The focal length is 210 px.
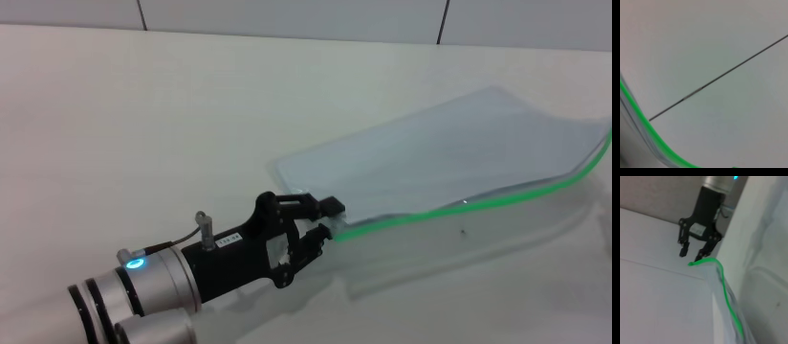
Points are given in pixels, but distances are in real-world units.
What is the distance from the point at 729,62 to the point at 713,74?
0.043 metres

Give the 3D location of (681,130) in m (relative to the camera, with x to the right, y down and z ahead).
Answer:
(-0.043, 0.091, 0.414)

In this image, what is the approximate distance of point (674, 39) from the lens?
46.2 cm

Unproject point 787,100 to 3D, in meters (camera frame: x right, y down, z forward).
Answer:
(0.165, 0.034, 0.427)

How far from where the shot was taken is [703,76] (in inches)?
17.37

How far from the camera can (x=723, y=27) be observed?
0.468 metres

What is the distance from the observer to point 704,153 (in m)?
0.404

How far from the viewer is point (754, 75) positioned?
0.441 meters

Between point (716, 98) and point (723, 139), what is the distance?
80 mm

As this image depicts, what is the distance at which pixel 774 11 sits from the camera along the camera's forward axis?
0.475m

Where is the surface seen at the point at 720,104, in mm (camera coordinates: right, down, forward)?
(34, 40, 427)

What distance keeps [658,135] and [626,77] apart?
0.136m

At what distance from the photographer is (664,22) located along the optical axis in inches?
18.73

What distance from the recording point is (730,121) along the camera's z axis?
417 mm

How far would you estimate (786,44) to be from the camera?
45.6 cm

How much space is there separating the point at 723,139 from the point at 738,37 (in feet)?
0.709

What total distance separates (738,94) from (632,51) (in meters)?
0.242

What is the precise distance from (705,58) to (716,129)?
0.147 meters
